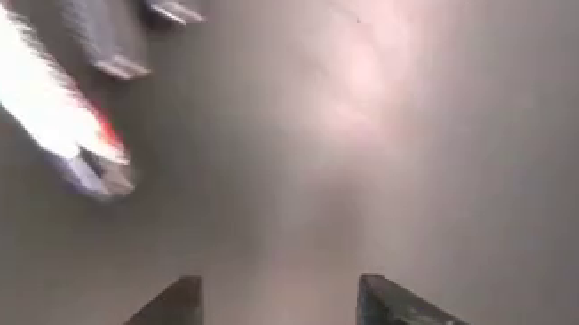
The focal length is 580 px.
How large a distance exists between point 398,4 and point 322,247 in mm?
65

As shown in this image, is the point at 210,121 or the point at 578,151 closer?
the point at 210,121

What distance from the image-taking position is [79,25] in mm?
132

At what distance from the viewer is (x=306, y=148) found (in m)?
0.152

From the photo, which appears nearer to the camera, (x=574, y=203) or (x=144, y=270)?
(x=144, y=270)

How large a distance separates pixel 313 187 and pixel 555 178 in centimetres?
6.8

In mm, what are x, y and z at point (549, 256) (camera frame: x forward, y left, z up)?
(172, -73, -27)

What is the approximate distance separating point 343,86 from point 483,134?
0.135 feet

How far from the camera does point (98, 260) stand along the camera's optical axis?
0.143 metres

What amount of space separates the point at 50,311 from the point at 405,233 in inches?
3.89

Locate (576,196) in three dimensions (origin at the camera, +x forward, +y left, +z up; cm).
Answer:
(17.1, -7.9, -1.0)

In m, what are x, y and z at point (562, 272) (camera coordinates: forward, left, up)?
(0.174, -0.078, -0.032)

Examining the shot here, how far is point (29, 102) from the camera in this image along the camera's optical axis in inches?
5.19

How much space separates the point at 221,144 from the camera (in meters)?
0.146

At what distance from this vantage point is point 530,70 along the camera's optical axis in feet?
0.532

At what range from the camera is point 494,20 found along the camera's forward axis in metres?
0.158

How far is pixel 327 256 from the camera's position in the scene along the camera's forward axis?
0.518 feet

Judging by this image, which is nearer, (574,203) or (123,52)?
(123,52)

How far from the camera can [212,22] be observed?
5.55 inches

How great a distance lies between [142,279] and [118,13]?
6.7cm

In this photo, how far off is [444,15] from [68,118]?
98 mm
